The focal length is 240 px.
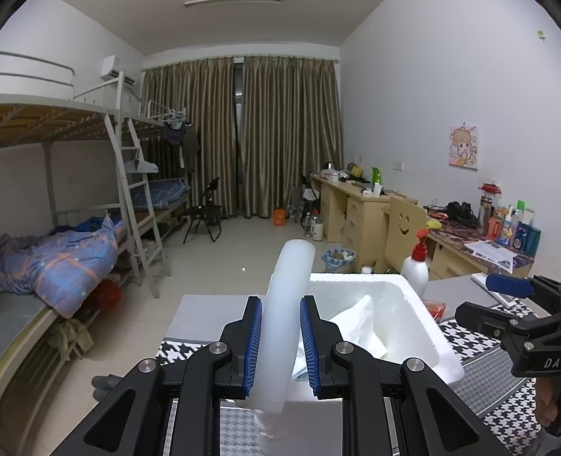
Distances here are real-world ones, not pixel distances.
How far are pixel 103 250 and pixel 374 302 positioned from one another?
138.8 centimetres

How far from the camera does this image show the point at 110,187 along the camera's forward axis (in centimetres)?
256.9

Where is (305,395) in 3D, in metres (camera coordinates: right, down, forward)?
(0.016, 0.110, 0.126)

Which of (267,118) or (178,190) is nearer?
(178,190)

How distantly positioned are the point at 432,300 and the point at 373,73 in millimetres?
2945

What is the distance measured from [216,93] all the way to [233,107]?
14.97 inches

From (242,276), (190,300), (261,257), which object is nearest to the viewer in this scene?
(190,300)

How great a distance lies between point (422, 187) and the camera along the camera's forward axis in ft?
5.811

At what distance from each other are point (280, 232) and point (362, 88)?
7.745 feet

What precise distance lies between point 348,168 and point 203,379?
336.3cm

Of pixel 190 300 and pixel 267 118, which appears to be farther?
pixel 267 118

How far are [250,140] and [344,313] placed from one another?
3.654m

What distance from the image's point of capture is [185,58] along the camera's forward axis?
2983mm

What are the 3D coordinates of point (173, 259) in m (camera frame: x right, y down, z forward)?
(-1.150, 0.330, 2.337)

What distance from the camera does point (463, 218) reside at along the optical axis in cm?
113.4

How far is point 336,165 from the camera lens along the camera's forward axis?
375.4 centimetres

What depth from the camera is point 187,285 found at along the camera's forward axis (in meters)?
1.883

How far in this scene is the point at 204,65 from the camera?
3066 mm

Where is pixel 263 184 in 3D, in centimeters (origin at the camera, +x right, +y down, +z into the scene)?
(-26.4, -69.0, 372.0)

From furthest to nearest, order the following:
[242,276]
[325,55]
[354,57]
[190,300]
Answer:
[325,55] > [354,57] > [242,276] > [190,300]

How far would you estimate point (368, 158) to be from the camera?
280.6 cm

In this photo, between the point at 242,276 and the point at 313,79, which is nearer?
the point at 242,276

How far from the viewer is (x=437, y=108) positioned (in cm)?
142.0
